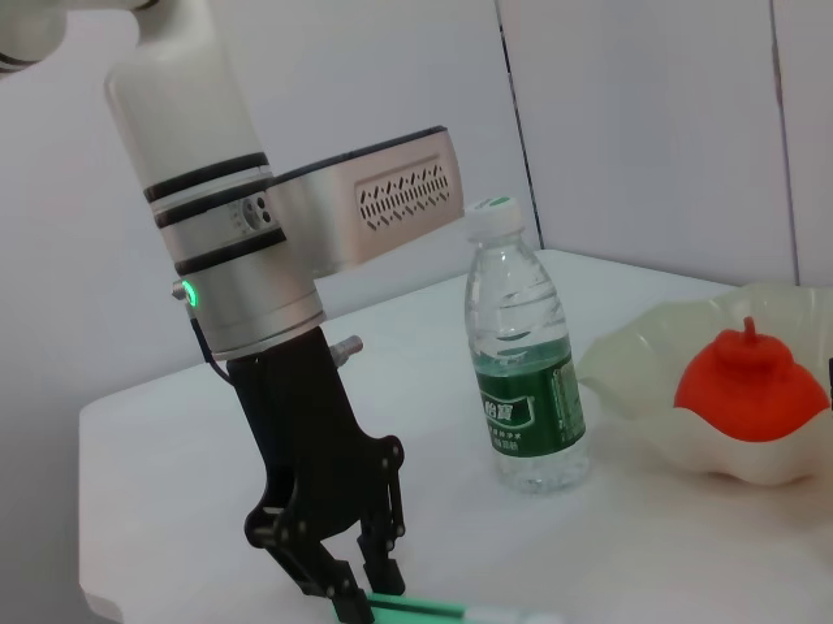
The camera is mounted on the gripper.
viewer distance to the bottle at pixel [516, 324] (inches): 18
estimated depth of the fruit plate (inches): 21
the bottle at pixel [516, 324] width (real) (inches): 2
measured distance the fruit plate at pixel [634, 364] to the bottle at pixel [516, 324] (inches): 5
the bottle at pixel [516, 324] estimated length (inches): 7
